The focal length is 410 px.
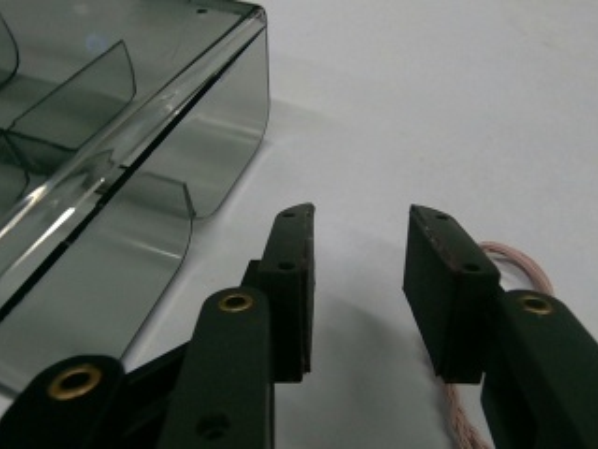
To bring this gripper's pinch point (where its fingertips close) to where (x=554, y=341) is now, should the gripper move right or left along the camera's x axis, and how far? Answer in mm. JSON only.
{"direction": "right", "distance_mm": 20}

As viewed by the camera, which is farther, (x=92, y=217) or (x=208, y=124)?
(x=208, y=124)

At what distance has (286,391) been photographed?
104 millimetres

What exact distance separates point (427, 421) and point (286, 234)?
6.0cm

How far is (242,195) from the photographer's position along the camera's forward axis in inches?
5.77

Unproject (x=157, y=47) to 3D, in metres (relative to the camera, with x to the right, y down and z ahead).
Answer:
(-0.053, -0.066, 0.156)

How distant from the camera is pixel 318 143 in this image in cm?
16.4

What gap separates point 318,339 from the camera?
0.370 feet

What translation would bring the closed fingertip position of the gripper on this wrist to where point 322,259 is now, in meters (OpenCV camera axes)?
(-0.009, 0.005, 0.018)

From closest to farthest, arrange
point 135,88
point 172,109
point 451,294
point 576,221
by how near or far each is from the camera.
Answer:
point 451,294 < point 172,109 < point 576,221 < point 135,88

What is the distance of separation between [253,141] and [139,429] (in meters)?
0.113

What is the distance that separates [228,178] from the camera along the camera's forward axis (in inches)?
5.61

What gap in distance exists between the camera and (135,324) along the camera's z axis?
0.371 feet

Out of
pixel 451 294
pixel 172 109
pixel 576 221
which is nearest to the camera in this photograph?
pixel 451 294

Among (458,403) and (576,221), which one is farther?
(576,221)

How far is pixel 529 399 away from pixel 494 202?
0.348 ft

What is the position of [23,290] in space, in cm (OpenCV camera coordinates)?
(-4.7, 1.1, 7.3)

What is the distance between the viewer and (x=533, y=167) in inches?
6.18

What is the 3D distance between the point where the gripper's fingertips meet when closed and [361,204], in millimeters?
36

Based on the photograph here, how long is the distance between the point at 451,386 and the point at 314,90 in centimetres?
13.7

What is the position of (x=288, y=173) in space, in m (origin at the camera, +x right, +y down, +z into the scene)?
(-0.004, -0.019, 0.153)

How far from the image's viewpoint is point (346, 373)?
10.7 cm

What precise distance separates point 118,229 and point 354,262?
2.70 inches

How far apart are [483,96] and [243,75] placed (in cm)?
12.2

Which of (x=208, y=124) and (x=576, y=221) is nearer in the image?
(x=208, y=124)

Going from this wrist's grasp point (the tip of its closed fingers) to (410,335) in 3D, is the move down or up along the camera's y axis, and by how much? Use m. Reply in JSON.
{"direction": "down", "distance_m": 0.025}

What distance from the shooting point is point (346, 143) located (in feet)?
0.539
